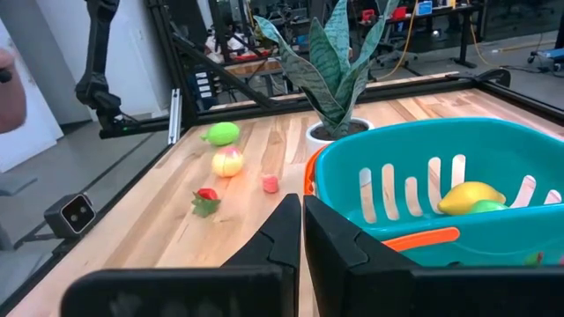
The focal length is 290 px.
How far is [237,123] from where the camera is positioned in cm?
73.5

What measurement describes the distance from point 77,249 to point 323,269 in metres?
0.420

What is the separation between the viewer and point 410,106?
0.613 metres

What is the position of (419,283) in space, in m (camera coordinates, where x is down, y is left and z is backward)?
(0.015, -0.017, -0.035)

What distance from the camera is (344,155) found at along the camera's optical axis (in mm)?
289

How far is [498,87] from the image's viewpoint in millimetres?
585

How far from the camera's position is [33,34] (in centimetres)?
321.3

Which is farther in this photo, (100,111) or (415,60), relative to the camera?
(415,60)

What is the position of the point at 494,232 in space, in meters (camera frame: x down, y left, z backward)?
(0.048, -0.139, -0.184)

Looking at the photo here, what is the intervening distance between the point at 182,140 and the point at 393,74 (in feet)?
9.579

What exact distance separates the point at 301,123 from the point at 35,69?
13.403 feet

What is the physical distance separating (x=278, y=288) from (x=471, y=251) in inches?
7.74

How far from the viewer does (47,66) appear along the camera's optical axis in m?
3.334

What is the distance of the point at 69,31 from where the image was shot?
10.378 feet

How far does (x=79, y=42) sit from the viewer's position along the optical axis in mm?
3209

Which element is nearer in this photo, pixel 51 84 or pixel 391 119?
pixel 391 119

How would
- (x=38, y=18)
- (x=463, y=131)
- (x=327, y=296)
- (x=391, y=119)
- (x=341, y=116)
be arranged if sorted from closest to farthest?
1. (x=327, y=296)
2. (x=463, y=131)
3. (x=341, y=116)
4. (x=391, y=119)
5. (x=38, y=18)

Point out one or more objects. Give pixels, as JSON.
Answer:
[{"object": "basket", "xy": [441, 202]}]
